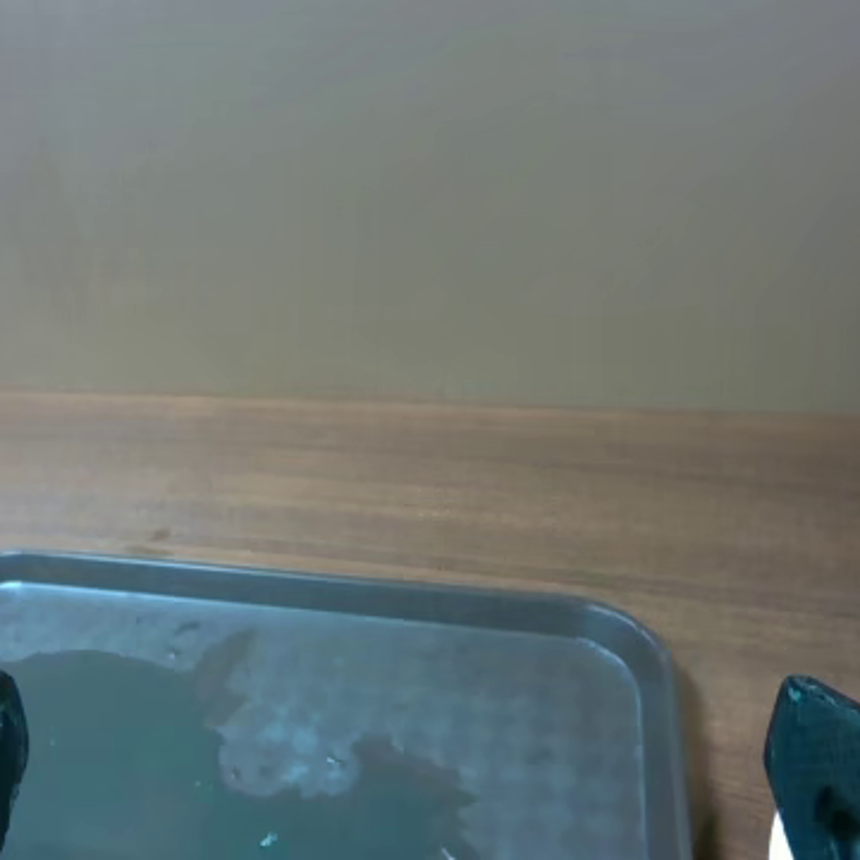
**how far left right up down to get on the tray at <285, 715>
A: 5.0 centimeters right, 18.6 centimeters down
B: 5.0 centimeters left, 18.6 centimeters up
C: 5.0 centimeters right, 18.6 centimeters up
D: 5.0 centimeters left, 18.6 centimeters down**
D

**Tell me the along-axis distance from the gripper's tips to the tray at <285, 715>.
A: 11.8 centimeters
B: 18.5 centimeters**
B

